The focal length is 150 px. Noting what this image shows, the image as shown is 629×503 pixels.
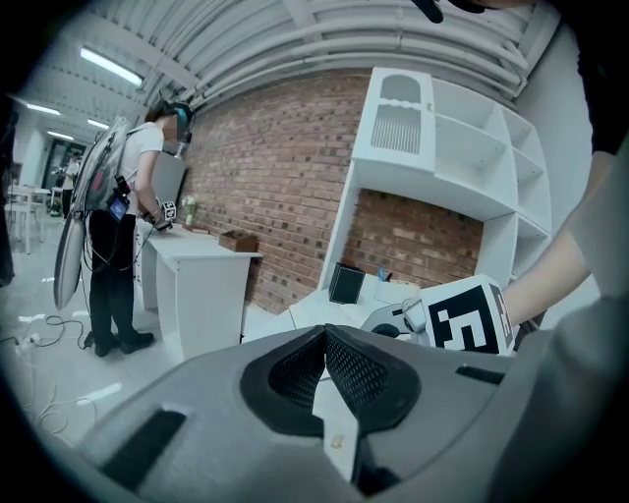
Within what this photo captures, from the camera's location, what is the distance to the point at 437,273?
64.6cm

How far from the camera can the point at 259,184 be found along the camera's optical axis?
1.000 m

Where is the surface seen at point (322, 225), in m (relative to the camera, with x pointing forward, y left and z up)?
(0.847, -0.024, 0.145)

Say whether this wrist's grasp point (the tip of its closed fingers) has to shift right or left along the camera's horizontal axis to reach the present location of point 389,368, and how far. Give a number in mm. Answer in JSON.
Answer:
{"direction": "right", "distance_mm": 23}

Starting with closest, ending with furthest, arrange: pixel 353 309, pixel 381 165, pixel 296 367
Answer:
1. pixel 296 367
2. pixel 353 309
3. pixel 381 165

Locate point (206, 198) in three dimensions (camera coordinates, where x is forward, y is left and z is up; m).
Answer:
(1.220, 1.099, 0.510)

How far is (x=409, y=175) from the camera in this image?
0.466 metres

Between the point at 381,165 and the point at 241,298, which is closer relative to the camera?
the point at 381,165

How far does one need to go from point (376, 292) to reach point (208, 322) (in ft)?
2.874

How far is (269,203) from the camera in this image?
38.08 inches

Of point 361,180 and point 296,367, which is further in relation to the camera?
point 361,180

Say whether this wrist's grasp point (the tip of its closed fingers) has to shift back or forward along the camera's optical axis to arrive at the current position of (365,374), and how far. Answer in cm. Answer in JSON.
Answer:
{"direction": "back", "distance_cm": 4.8}

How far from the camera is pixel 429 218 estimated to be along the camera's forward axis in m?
0.661

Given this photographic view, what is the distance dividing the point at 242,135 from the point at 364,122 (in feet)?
4.071

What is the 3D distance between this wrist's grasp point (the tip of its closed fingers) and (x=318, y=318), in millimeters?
255

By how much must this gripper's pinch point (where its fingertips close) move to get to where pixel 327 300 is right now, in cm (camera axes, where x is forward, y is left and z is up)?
(34.9, -2.1, -10.5)

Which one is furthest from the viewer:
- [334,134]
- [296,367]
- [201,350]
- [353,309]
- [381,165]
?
[334,134]

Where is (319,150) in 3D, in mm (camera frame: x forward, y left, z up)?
(855, -8, 646)

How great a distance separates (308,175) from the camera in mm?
879

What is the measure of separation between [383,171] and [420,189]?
7.12 inches

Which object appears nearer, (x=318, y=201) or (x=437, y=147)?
(x=437, y=147)

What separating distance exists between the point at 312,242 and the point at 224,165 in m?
1.168

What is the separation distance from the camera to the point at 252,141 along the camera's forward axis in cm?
104.9

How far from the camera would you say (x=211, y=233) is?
1173 millimetres

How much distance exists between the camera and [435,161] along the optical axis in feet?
1.320

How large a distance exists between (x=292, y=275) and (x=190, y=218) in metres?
1.284

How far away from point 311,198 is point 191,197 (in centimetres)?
130.5
